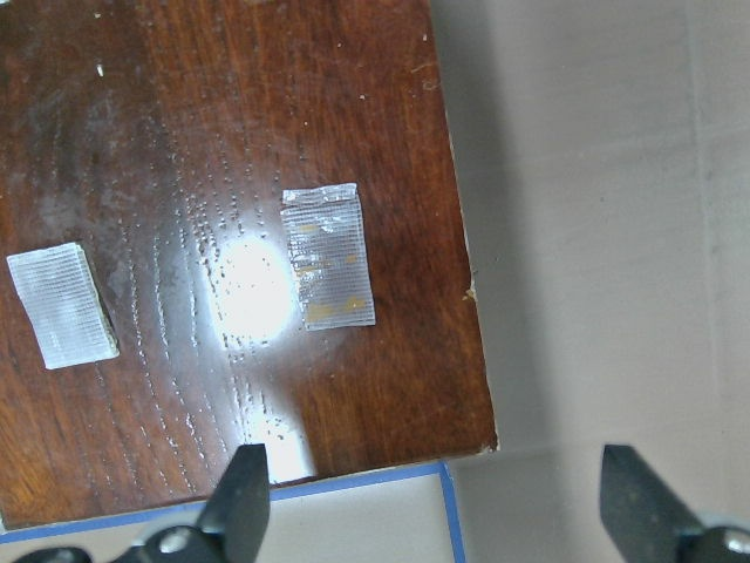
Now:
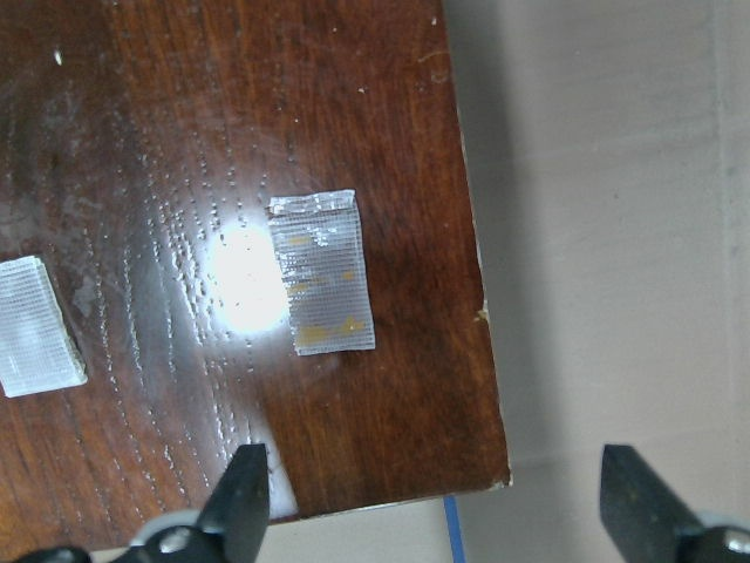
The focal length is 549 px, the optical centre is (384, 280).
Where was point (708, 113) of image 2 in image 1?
[686, 121]
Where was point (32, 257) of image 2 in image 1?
[73, 244]
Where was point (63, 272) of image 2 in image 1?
[100, 257]
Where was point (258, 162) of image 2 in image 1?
[272, 160]
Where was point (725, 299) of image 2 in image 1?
[708, 296]
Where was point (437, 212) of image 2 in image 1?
[429, 203]
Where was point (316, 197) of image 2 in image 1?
[323, 190]
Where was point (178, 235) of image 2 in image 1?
[202, 224]
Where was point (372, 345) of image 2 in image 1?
[372, 321]
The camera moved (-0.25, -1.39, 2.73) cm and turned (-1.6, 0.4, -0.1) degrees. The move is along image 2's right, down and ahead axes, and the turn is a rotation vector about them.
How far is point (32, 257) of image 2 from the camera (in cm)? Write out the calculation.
Match in image 1: (73, 244)
Lens distortion: small
With the camera's turn undone = (73, 244) rotated by (1.6, -0.4, 0.1) degrees = (67, 228)
Disparity in x = 67 - 32 = 35 px
Pixels from centre = 67 - 384 = -317 px
Depth = (focal length * move right - pixels from centre * move ahead) / disparity = (549 * (-0.25) - (-317) * 2.73) / 35 = (-137.25 - (-865.41)) / 35 = 728.16 / 35 = 20.8 cm
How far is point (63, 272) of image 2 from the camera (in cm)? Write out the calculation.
Match in image 1: (100, 257)
Lens distortion: small
With the camera's turn undone = (100, 257) rotated by (1.6, -0.4, 0.1) degrees = (95, 241)
Disparity in x = 95 - 63 = 32 px
Pixels from centre = 95 - 384 = -289 px
Depth = (focal length * move right - pixels from centre * move ahead) / disparity = (549 * (-0.25) - (-289) * 2.73) / 32 = (-137.25 - (-788.97)) / 32 = 651.72 / 32 = 20.4 cm
